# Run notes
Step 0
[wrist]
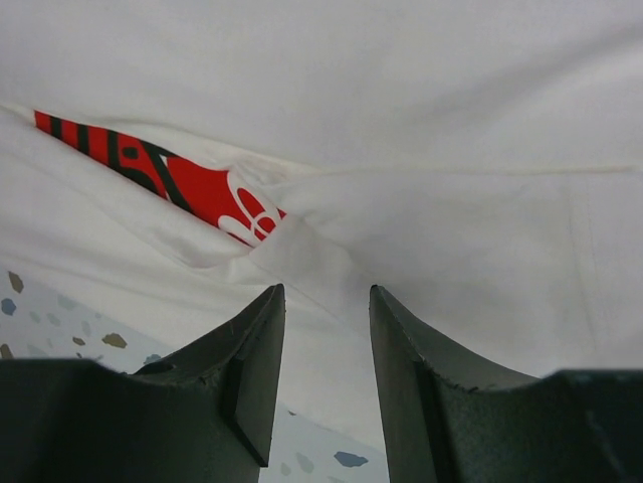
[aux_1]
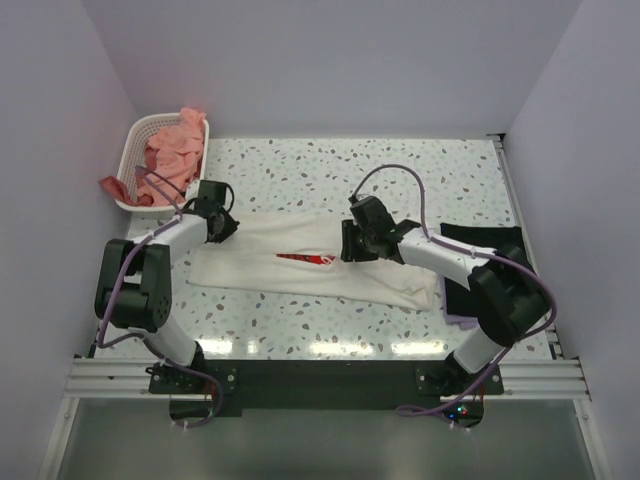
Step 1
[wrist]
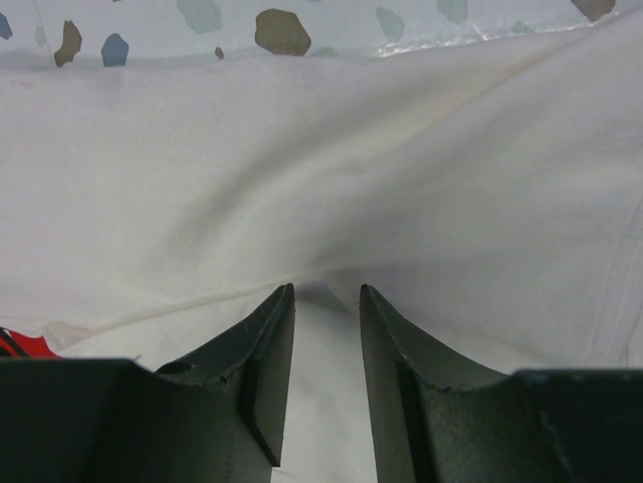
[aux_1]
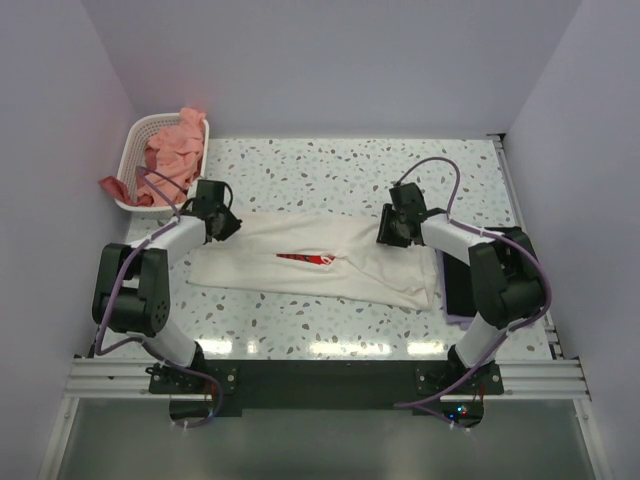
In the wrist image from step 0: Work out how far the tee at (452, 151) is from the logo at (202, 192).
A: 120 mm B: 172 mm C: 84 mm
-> A: 120 mm
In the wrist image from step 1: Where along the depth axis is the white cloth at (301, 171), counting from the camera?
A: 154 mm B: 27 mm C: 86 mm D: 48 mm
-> A: 154 mm
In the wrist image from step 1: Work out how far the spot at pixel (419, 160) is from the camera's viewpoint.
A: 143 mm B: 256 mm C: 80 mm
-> A: 143 mm
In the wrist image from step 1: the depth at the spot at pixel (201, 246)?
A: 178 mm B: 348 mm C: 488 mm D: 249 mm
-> A: 178 mm
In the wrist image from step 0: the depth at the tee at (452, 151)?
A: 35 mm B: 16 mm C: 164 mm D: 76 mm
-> C: 164 mm
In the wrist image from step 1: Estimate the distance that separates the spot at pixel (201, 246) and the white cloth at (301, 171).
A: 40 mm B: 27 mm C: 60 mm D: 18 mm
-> C: 60 mm
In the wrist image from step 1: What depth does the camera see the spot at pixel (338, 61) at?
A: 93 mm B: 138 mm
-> B: 138 mm
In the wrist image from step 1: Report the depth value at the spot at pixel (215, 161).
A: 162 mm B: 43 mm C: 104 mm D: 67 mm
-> A: 162 mm
